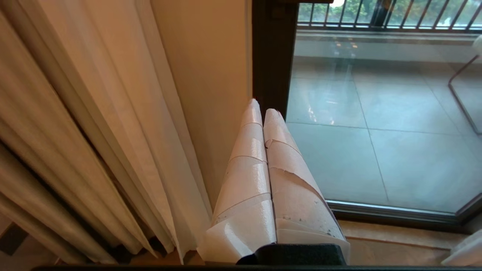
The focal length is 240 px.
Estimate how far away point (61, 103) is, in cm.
42.8
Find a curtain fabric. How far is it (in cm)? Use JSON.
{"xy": [92, 38], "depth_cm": 34.4}
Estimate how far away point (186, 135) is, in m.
0.65
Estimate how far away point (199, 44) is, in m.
0.47
